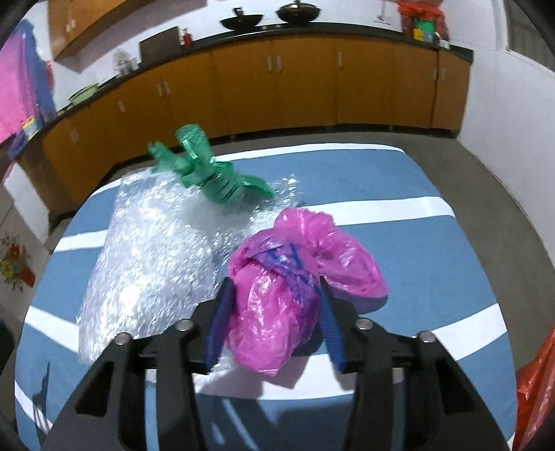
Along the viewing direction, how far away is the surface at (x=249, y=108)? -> Maybe 131.6 centimeters.
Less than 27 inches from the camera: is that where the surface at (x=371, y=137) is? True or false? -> False
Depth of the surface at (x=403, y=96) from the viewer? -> Roughly 117.3 centimeters.
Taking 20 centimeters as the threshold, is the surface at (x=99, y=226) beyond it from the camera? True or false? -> True
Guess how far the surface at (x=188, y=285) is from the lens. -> Approximately 13.7 centimeters.
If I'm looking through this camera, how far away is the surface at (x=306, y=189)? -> Approximately 22.9 centimeters.
